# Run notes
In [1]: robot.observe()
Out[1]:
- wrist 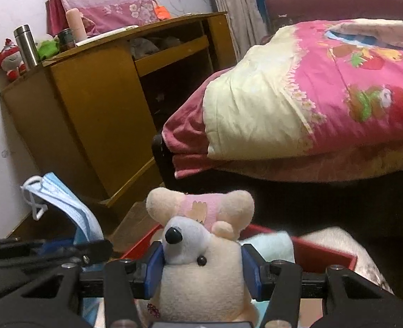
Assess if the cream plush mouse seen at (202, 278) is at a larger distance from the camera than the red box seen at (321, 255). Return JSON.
{"value": false}
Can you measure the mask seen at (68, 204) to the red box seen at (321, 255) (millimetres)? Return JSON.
{"value_mm": 276}
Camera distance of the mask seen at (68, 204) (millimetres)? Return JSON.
{"value_mm": 198}
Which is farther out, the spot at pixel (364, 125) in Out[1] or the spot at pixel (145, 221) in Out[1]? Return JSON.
{"value": "spot at pixel (145, 221) in Out[1]"}
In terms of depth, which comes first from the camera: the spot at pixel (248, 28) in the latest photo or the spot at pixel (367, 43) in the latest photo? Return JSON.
{"value": "spot at pixel (367, 43) in the latest photo"}
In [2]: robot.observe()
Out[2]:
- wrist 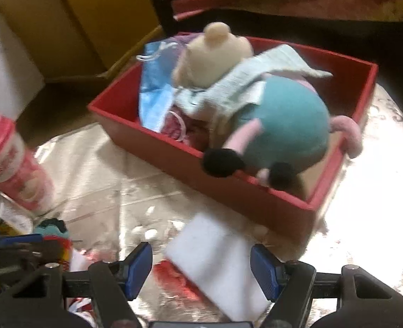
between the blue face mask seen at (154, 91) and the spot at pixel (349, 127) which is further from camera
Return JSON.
{"value": "blue face mask seen at (154, 91)"}
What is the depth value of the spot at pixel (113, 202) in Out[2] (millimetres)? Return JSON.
{"value_mm": 288}
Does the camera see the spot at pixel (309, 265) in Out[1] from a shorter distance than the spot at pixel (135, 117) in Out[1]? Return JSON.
{"value": true}
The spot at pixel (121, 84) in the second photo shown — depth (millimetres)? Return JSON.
{"value_mm": 327}
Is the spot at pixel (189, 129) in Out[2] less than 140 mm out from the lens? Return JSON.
{"value": false}
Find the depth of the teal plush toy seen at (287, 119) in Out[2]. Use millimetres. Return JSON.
{"value_mm": 156}
